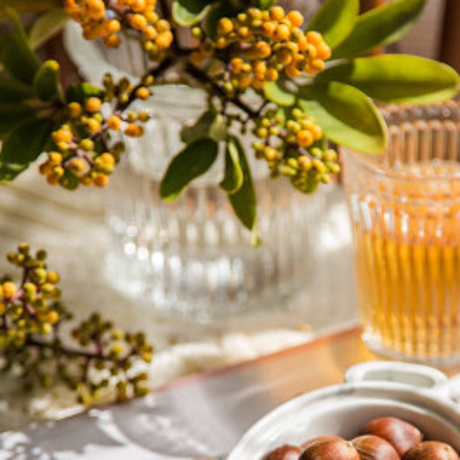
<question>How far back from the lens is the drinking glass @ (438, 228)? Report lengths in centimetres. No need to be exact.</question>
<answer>75cm from the camera.</answer>
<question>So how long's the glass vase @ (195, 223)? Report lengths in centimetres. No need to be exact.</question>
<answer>16cm, roughly.</answer>
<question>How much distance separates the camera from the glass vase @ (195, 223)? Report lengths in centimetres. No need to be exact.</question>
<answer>It's about 79cm away.</answer>
